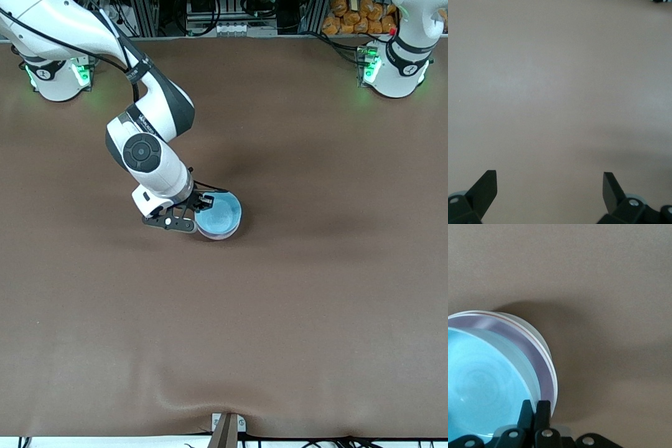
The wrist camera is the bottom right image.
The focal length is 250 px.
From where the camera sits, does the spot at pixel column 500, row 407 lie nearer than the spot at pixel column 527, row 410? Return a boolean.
False
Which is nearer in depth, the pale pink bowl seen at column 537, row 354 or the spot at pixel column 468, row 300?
The pale pink bowl seen at column 537, row 354.
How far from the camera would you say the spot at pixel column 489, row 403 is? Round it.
Approx. 21 cm.
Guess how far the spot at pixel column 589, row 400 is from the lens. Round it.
Approx. 23 cm.
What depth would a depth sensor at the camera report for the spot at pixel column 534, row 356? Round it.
Approx. 18 cm.
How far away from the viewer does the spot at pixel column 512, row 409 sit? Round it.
Approx. 20 cm.
